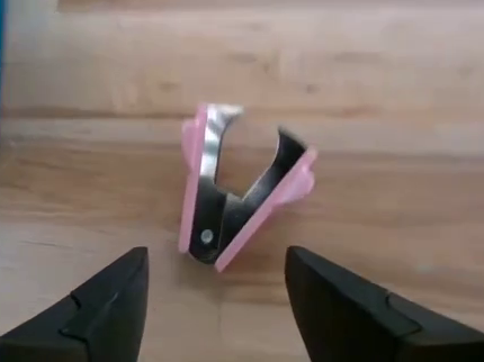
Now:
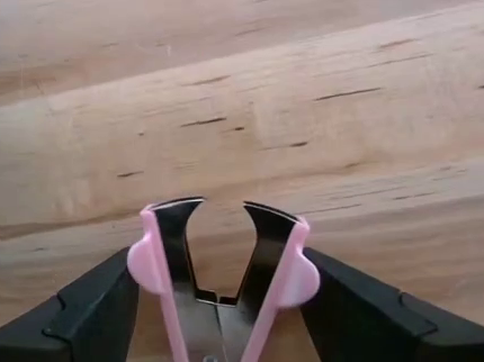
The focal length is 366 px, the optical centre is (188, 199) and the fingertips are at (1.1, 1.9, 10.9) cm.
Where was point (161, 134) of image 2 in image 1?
[201, 60]
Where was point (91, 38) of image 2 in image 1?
out of view
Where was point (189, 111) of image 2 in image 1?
[227, 46]
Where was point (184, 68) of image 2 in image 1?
[229, 12]
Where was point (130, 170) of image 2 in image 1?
[171, 83]
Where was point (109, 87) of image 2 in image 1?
[168, 15]
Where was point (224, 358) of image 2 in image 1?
[218, 236]
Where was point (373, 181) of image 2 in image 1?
[362, 126]
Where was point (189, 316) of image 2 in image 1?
[204, 196]
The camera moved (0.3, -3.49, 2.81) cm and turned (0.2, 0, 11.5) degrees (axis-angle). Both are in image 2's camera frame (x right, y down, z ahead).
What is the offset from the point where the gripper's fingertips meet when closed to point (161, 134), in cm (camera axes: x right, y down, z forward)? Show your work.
In image 1: (201, 60)
Lens distortion: small
Corrected for the turn = (201, 60) rotated by (-0.2, 0, -11.5) degrees = (173, 62)
Parallax in y = 62 - 134 = -72 px
Pixels from centre = 62 - 199 = -137 px
Depth = (focal length * move down - pixels from centre * move ahead) / parallax = (366 * (-3.49) - (-137) * 2.81) / (-72) = (-1277.34 - (-384.97)) / (-72) = -892.37 / (-72) = 12.4 cm
Right of the camera = (x - centre x) * depth / focal length = (161 - 188) * 12.4 / 366 = -0.9 cm
Down from the camera = (y - centre y) * depth / focal length = (134 - 199) * 12.4 / 366 = -2.2 cm
Offset = (right, down, depth) - fingertips = (-0.9, -2.2, 12.4) - (1.1, 1.9, 10.9) = (-2.0, -4.1, 1.5) cm
Between the fingers? no
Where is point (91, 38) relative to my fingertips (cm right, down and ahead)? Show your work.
In image 1: out of view, so can't triangulate
Depth ~ 12.7 cm
Right of the camera = (x - centre x) * depth / focal length = (91 - 188) * 12.7 / 366 = -3.4 cm
Down from the camera = (y - centre y) * depth / focal length = (38 - 199) * 12.7 / 366 = -5.6 cm
Offset = (right, down, depth) - fingertips = (-3.4, -5.6, 12.7) - (1.1, 1.9, 10.9) = (-4.5, -7.5, 1.8) cm
Between the fingers? no
